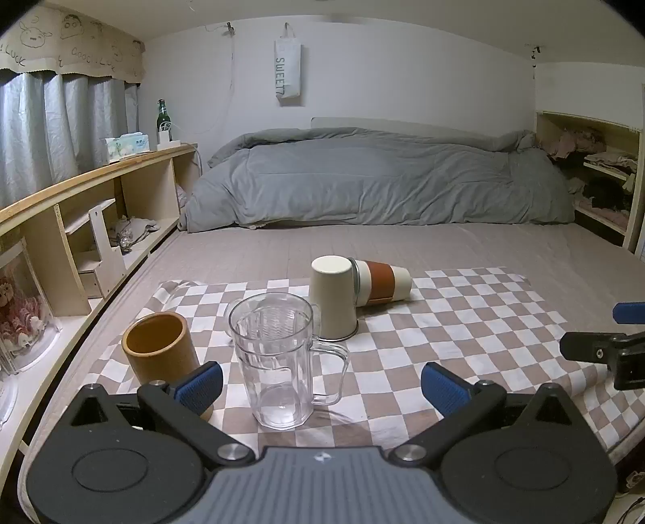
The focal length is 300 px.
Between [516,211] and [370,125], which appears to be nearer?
[516,211]

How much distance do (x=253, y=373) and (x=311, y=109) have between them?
136.6 centimetres

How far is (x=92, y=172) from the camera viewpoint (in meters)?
0.485

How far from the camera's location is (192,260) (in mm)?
814

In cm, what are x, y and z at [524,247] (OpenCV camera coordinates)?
(74.5, -17.1, 92.7)

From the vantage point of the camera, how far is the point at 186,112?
1.159 meters

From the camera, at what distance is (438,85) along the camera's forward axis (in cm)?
120.6

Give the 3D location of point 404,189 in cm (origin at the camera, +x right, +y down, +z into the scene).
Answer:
(32.1, -41.4, 111.3)

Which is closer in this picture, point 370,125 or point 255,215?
point 255,215

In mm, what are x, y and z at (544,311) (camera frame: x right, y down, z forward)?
(427, 34, 467)

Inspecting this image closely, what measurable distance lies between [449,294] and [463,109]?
4.416 feet

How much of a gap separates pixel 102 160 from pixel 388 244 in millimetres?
1103

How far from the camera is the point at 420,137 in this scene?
1.289 m

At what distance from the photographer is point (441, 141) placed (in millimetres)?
1276

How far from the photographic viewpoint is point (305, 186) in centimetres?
105.2

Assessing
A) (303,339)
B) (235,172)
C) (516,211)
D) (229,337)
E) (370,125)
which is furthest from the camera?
(370,125)

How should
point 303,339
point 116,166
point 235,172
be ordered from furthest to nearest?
point 235,172 > point 116,166 > point 303,339

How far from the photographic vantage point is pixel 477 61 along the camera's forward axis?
112.1cm

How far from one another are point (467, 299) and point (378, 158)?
2.839 feet

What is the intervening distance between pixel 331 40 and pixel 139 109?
1005mm

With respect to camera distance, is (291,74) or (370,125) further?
(370,125)

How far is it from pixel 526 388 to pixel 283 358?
0.324 metres

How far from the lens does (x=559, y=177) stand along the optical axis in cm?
118.9
